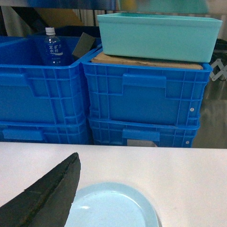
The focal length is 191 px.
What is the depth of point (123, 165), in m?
0.45
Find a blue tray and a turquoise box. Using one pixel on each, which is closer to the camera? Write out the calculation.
Blue tray: pixel (109, 207), depth ≈ 34.9 cm
Turquoise box: pixel (159, 35), depth ≈ 48.5 cm
Depths: 34.9 < 48.5
Closer to the camera: blue tray
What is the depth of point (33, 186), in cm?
7.3
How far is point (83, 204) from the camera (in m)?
0.35
